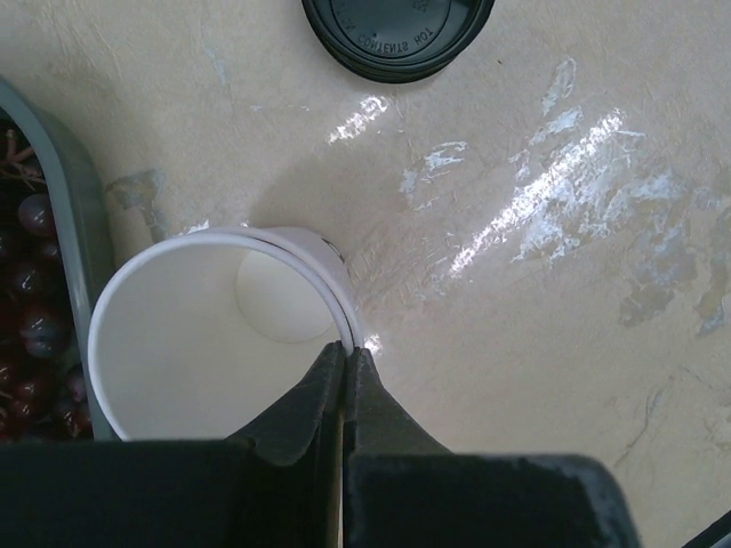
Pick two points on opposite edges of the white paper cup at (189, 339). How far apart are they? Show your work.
Real size ≈ 8.9 cm
Edge pixels: (89, 365), (351, 299)
Apparent size = √((351 − 89)² + (365 − 299)²) = 270 px
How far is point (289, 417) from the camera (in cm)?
8.3
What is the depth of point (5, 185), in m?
0.214
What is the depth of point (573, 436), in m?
0.309
